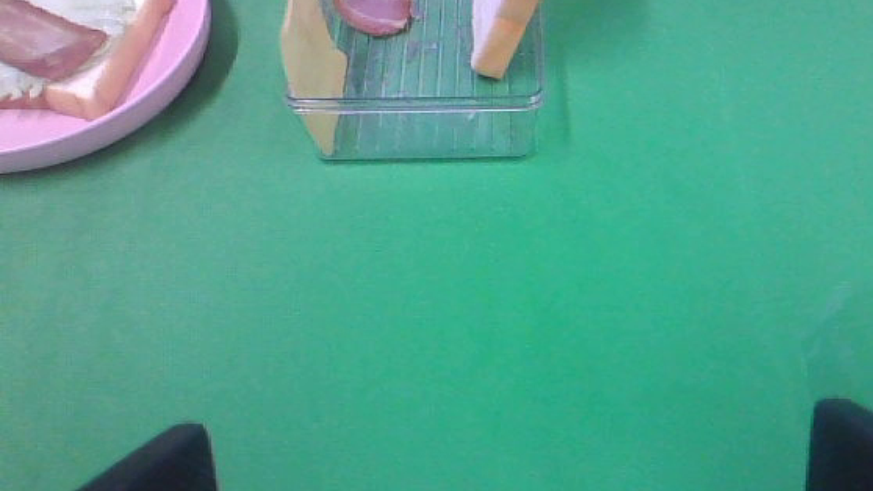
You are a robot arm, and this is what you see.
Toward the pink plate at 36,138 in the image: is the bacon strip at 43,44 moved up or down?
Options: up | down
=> down
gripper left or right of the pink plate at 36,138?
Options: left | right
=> right
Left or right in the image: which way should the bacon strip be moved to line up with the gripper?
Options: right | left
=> right
